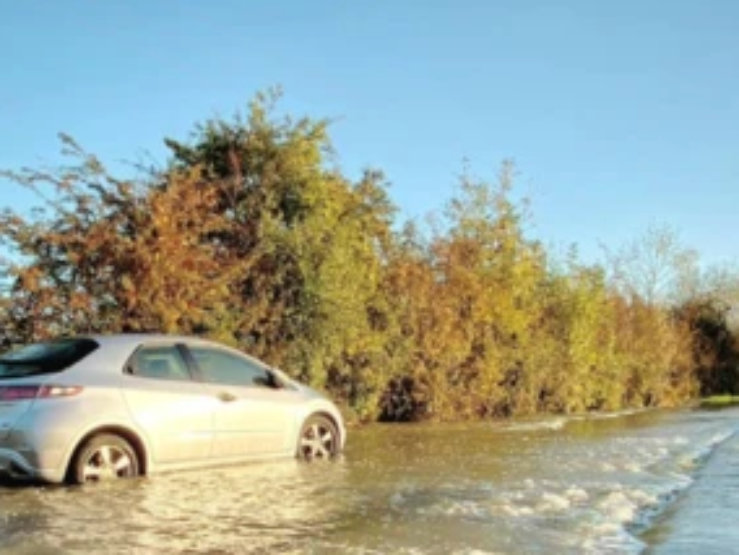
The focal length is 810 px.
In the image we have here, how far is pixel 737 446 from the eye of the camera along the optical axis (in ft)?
46.2

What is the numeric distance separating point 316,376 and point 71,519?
28.6 ft

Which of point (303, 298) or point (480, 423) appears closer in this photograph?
point (303, 298)

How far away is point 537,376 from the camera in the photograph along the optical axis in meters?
22.1

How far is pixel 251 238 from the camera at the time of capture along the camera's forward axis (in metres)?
14.2

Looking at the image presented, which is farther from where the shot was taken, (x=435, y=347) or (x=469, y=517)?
(x=435, y=347)

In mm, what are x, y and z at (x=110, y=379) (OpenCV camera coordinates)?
(-2525, 979, 7540)

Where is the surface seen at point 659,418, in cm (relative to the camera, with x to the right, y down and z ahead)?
(756, 387, 2307)

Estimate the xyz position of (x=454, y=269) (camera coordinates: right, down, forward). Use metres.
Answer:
(1.80, -0.11, 19.24)

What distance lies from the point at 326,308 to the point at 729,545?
8997 millimetres

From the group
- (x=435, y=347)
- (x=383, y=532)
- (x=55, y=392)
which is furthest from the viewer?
(x=435, y=347)

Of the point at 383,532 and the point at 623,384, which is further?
the point at 623,384

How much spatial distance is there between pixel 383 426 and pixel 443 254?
4.66m

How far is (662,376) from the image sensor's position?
1269 inches

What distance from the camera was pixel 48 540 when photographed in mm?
5182

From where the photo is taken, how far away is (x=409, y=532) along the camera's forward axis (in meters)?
5.83

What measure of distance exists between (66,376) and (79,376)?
125mm

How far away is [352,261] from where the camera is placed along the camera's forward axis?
15.1 metres

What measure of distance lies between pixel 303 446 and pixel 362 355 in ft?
19.4

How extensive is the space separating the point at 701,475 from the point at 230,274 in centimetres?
703

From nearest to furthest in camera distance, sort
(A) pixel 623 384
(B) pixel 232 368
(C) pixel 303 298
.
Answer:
(B) pixel 232 368, (C) pixel 303 298, (A) pixel 623 384

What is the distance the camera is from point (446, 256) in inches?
756

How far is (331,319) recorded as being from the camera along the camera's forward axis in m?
14.4
